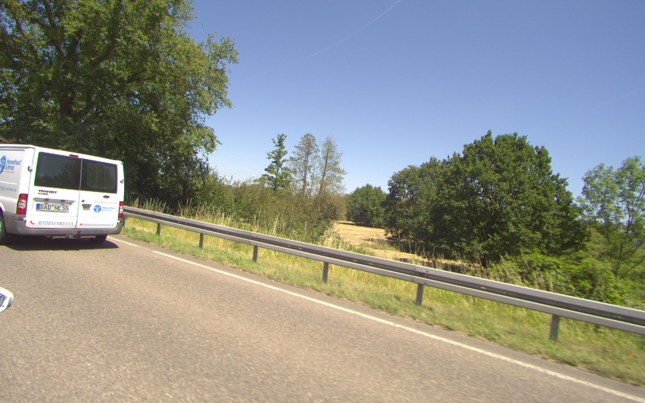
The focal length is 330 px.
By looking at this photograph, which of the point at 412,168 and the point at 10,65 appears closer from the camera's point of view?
the point at 10,65

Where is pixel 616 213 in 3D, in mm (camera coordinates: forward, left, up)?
(26007, -22931, -185)

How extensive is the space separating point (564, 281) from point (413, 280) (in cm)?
491

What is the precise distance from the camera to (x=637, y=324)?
14.3 feet

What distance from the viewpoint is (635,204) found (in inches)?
993

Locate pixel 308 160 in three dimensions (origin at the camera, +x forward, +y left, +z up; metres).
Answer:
(60.23, 2.74, 8.76)

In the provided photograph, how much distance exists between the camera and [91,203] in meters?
6.56

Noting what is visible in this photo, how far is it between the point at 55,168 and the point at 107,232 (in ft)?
5.20

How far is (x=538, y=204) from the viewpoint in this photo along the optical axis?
26945 millimetres

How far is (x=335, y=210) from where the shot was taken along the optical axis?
31.8m

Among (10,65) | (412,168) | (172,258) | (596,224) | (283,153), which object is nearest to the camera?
(172,258)

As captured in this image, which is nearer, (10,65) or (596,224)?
(10,65)

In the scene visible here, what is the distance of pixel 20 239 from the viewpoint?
5885mm

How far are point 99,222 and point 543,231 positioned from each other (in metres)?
30.7

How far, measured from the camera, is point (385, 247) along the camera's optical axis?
5096 centimetres

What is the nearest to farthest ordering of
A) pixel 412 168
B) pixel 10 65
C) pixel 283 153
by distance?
pixel 10 65
pixel 283 153
pixel 412 168

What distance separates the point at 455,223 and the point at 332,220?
11746 mm

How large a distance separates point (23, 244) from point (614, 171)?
35.4 meters

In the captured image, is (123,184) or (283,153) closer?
(123,184)

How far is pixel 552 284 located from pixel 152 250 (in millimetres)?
9117

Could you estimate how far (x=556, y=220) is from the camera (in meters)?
27.2

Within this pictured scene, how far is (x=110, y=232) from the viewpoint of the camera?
6.59 m

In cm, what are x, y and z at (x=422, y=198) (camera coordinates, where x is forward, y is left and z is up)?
(5001, -1482, 176)
